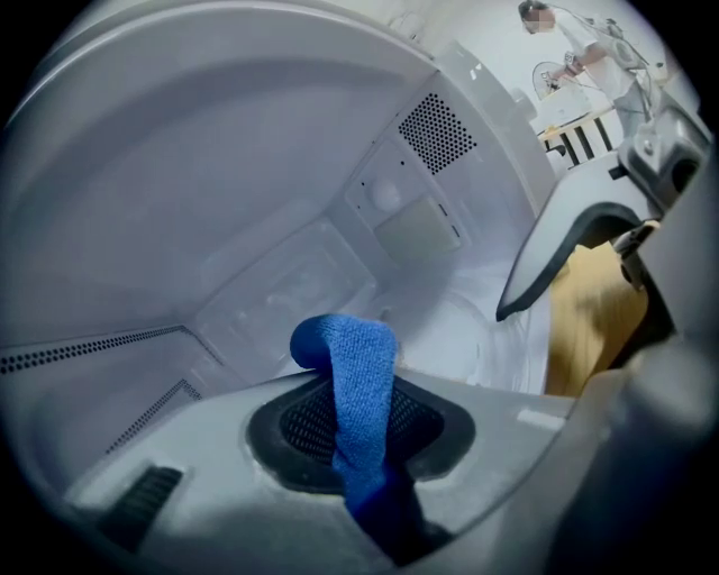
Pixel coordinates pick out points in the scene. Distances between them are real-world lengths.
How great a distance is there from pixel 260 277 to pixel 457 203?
27.1 cm

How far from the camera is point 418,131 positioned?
11.5 centimetres

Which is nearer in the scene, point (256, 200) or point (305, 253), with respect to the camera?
point (256, 200)

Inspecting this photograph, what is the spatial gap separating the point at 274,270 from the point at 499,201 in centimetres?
29.0

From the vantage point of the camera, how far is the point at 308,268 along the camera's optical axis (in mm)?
277

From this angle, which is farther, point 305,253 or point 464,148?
point 305,253

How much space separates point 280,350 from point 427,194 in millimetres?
293

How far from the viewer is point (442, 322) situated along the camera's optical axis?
0.469ft

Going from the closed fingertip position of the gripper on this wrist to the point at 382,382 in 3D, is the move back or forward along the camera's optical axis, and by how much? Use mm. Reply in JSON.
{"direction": "back", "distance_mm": 41}

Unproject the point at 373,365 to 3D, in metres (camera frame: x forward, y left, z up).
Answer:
(0.071, -0.006, -0.035)

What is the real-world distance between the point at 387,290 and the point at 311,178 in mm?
191

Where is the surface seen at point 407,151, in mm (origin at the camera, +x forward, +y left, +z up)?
(135, -46, 130)

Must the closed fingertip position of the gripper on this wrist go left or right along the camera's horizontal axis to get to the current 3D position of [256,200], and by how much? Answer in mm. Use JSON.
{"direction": "left", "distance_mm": 113}

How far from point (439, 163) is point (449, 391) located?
17.2 cm

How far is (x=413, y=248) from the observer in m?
0.21

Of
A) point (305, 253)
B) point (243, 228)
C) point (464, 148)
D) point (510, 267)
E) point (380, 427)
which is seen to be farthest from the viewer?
point (305, 253)

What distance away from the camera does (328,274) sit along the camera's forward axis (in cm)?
29.4

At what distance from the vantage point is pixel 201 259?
0.481ft

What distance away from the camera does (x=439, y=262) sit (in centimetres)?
19.6

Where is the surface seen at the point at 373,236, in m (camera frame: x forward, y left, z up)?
(0.249, -0.022, 0.075)

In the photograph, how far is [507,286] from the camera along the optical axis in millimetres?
76

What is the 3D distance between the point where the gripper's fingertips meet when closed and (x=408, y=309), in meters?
0.10

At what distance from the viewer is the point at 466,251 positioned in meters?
0.16

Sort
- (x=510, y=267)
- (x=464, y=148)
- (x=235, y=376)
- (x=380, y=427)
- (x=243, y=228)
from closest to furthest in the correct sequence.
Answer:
(x=380, y=427), (x=464, y=148), (x=510, y=267), (x=243, y=228), (x=235, y=376)

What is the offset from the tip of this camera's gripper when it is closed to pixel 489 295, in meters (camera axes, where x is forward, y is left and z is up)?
(0.019, -0.107, 0.044)

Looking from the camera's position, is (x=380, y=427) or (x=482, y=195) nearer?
(x=380, y=427)
